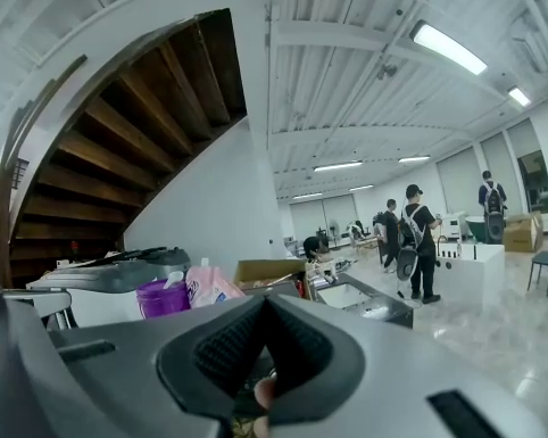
Give me the range from the camera to the spot at column 365, row 91. (Unit: m) Return JSON.
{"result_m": 1.67}

Can you measure the spot at column 279, row 69 to the spot at column 174, row 93? (Unit: m) Return JSON.
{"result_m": 0.99}

Give me the depth of the spot at column 174, row 93. (Unit: m) Return JSON.
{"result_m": 0.98}

the spot at column 222, row 196 or the spot at column 334, row 226 nearer to camera
Return JSON.
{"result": "spot at column 222, row 196"}

